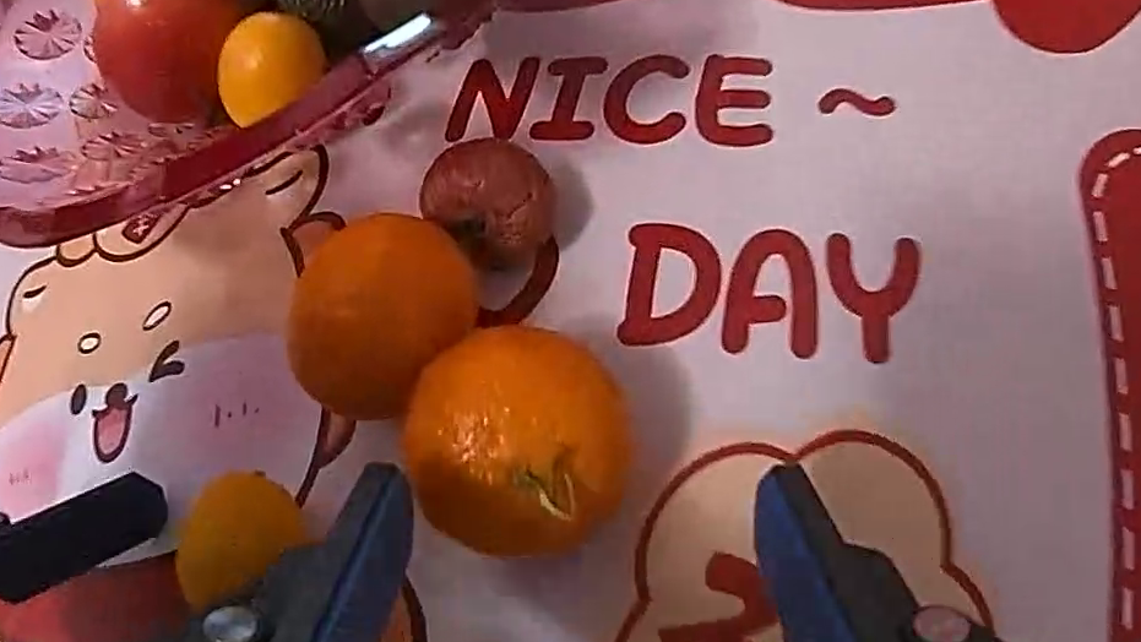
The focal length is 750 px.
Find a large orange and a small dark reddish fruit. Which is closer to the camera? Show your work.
Large orange: at (515, 433), depth ≈ 12.7 cm
Small dark reddish fruit: at (488, 189), depth ≈ 16.7 cm
Comparison: 12.7 < 16.7
Closer to the camera: large orange
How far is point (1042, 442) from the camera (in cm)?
13.9
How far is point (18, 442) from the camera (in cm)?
19.8
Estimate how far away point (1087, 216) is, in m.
0.158
